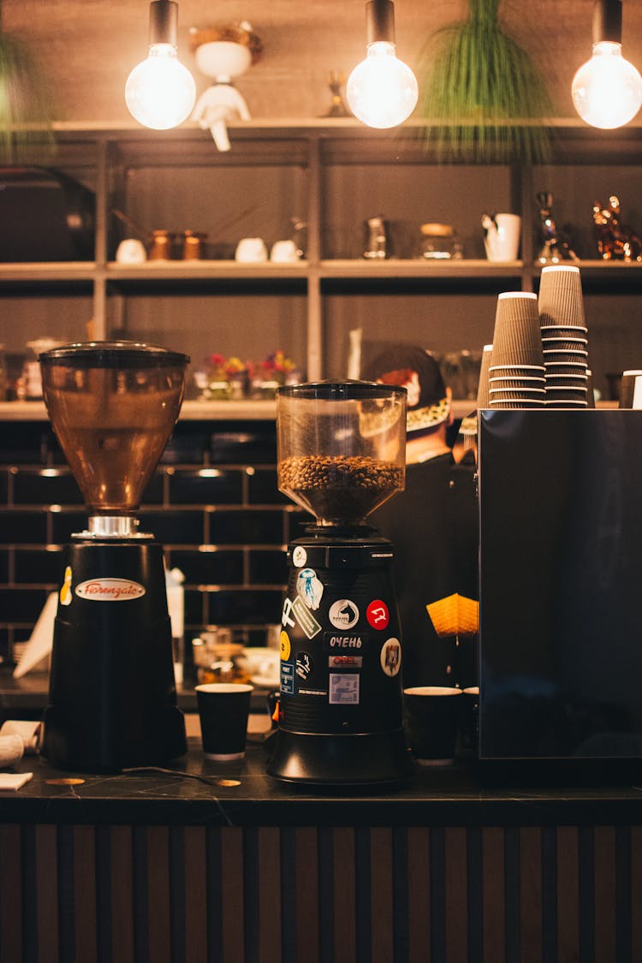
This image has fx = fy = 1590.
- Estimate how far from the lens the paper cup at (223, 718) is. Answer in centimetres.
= 204
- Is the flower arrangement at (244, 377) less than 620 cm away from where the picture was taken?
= Yes
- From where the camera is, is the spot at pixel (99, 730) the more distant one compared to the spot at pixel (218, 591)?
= No
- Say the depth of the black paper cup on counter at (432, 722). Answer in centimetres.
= 201
